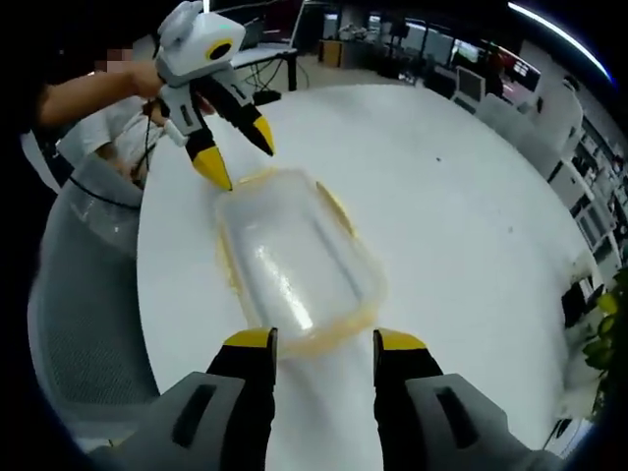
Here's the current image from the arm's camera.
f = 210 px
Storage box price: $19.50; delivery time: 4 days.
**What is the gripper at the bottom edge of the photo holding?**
Nothing

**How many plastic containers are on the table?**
One

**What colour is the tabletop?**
White

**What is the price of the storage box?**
$19.50

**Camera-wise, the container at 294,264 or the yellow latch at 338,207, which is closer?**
Closer: the container

